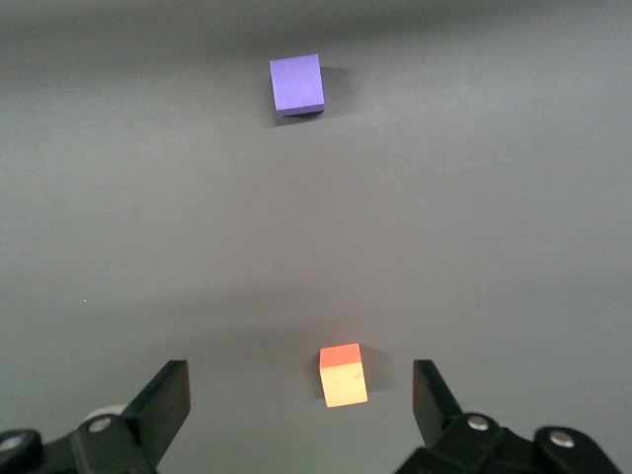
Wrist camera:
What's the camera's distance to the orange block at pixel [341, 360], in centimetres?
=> That's 55.1 cm.
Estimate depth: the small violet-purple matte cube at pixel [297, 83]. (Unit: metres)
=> Approximately 0.474 m.
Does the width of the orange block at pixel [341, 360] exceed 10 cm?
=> No
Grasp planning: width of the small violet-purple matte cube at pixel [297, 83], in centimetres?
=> 6.2 cm wide.
